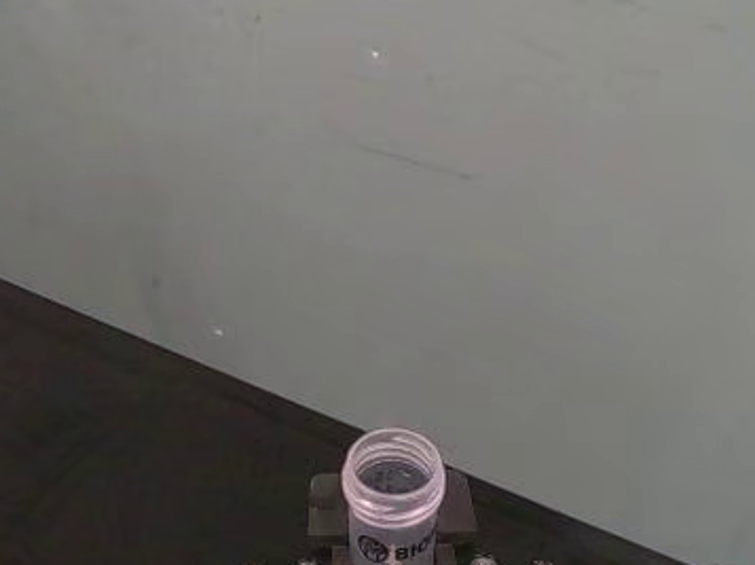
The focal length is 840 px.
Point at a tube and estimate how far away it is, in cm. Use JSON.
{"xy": [392, 513], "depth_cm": 14.2}
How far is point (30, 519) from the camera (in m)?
0.33
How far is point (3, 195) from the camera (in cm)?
94.7
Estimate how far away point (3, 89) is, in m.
0.88
